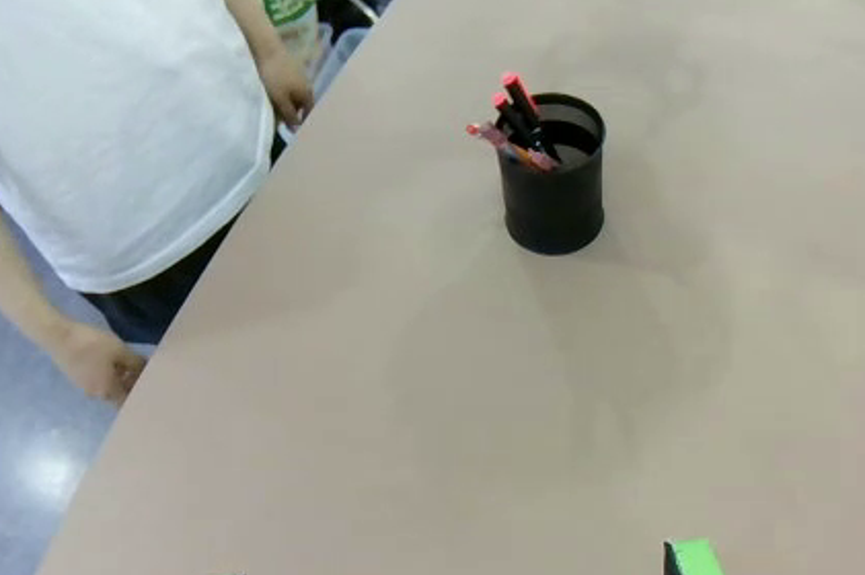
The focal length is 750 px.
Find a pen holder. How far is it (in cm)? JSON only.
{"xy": [553, 206], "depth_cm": 54.1}
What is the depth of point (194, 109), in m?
0.714
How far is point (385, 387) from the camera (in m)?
0.563
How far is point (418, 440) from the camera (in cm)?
53.8
